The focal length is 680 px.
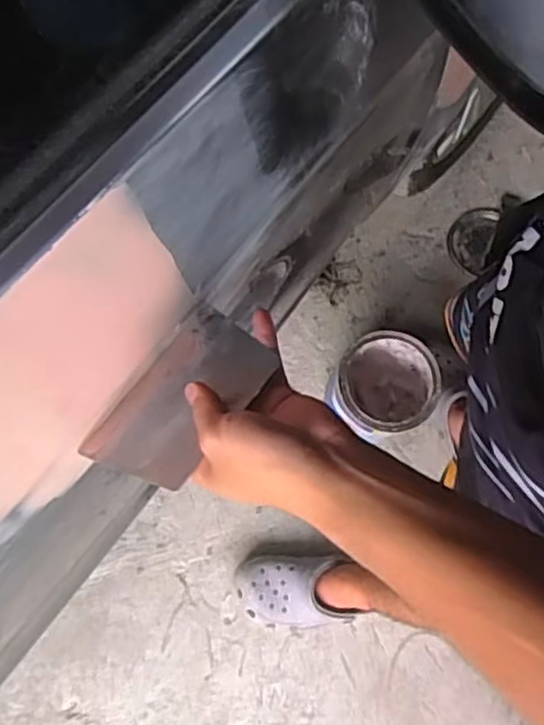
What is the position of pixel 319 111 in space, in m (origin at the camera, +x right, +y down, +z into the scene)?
(0.037, -0.193, 0.508)

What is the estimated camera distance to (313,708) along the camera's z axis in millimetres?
1222

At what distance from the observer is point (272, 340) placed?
0.48 m

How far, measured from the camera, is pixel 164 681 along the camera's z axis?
1.22m

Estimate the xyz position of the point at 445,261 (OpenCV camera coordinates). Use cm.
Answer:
(35.7, -21.4, 139.9)

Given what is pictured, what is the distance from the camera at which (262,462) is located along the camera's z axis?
1.287 feet

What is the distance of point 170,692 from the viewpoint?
3.997 feet

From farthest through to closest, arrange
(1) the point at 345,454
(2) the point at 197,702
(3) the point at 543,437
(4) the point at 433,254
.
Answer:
(4) the point at 433,254
(2) the point at 197,702
(3) the point at 543,437
(1) the point at 345,454

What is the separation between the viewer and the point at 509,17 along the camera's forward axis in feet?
1.49

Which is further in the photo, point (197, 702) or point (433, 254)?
point (433, 254)

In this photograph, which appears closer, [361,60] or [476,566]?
[476,566]

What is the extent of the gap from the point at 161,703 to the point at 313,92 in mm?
1090

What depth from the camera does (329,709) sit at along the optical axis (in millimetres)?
1222

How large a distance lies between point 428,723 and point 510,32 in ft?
3.72

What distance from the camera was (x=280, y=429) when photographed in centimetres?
40.3

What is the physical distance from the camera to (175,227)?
43.8 centimetres

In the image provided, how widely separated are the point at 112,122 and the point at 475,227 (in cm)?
116.1

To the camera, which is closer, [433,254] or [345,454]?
[345,454]

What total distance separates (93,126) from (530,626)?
32.7 cm

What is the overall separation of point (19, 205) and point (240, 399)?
193mm

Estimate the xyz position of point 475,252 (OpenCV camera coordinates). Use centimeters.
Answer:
(41.6, -23.2, 139.3)

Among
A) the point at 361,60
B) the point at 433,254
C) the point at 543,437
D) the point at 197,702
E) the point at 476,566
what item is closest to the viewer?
the point at 476,566
